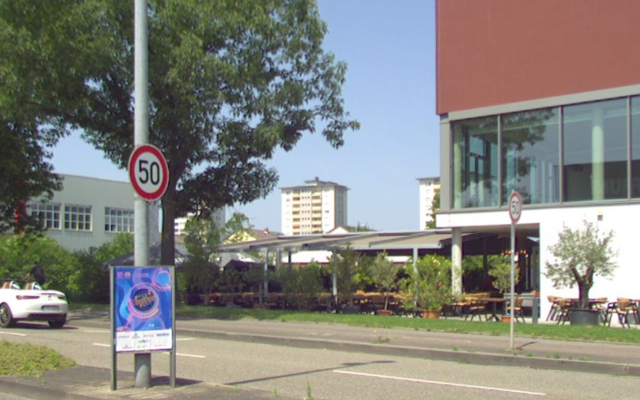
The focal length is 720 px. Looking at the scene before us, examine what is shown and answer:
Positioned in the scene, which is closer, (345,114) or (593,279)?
(593,279)

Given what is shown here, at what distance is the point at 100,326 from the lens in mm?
20021

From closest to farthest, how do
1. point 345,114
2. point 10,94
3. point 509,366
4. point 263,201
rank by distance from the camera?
point 509,366 → point 10,94 → point 345,114 → point 263,201

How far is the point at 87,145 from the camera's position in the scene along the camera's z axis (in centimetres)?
2899

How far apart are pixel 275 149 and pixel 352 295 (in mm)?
7078

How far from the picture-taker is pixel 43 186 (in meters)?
31.9

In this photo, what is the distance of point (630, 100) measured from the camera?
2393cm

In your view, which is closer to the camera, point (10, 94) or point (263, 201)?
point (10, 94)

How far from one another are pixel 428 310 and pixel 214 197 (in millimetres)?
7945

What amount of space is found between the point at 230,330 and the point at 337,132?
7912mm

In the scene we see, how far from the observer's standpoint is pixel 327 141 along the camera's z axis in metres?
23.3

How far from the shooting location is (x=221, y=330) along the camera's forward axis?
728 inches

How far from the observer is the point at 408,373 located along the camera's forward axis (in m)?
11.3

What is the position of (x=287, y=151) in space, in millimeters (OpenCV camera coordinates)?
(-1061, -1477, 22927)

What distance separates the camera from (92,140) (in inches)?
1134

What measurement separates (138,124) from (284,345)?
32.3 feet

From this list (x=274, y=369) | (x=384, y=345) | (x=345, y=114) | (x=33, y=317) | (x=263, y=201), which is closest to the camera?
(x=274, y=369)

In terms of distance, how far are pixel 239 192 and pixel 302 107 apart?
3990mm

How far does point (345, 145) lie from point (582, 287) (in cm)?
876

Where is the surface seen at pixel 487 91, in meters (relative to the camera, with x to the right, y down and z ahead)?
(5.79, -3.66, 26.43)

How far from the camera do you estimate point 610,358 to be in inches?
521

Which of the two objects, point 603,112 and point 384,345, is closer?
point 384,345

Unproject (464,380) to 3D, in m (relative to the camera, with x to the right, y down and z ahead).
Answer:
(2.10, 2.58, 10.77)
